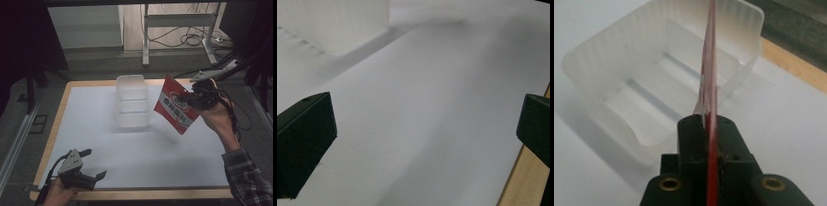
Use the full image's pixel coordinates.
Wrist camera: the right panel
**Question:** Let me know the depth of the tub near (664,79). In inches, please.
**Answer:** 13.8 in

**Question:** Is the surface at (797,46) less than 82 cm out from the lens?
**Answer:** No

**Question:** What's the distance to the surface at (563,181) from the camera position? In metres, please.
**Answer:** 0.318 m

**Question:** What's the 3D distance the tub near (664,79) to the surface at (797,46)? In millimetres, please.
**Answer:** 1256 mm

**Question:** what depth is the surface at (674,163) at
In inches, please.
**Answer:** 3.7 in

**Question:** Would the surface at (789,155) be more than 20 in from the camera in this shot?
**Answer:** No

